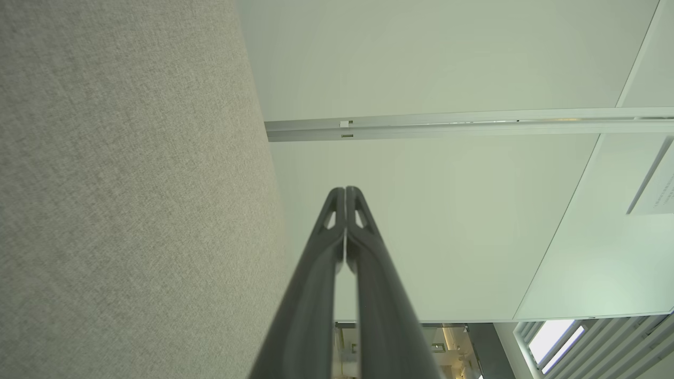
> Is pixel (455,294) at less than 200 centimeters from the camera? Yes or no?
yes
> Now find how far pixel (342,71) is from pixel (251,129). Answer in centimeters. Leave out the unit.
39.8
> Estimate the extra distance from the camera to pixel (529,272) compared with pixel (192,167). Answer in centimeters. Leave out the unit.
83.7
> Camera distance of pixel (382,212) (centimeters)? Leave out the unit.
92.3
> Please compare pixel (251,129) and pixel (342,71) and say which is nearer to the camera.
pixel (251,129)
